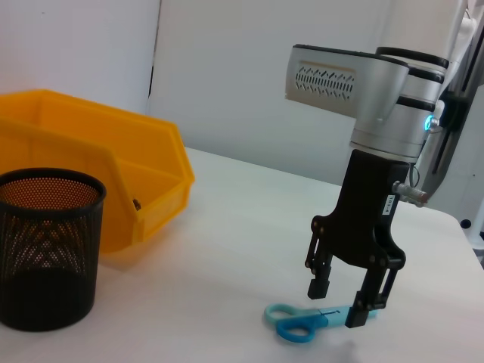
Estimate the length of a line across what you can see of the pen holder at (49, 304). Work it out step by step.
Real size ≈ 12.8 cm
Opposite edges: (52, 169), (52, 329)
Size in pixels = 329 - 169 = 160 px
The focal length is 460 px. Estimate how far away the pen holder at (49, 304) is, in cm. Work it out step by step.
Depth = focal length * real size / size in pixels = 460 * 12.8 / 160 = 36.8 cm
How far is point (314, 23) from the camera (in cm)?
78.5
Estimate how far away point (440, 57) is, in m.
0.324
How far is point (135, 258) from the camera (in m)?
0.477
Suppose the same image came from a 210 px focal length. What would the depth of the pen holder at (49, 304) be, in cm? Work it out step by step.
Depth = focal length * real size / size in pixels = 210 * 12.8 / 160 = 16.8 cm
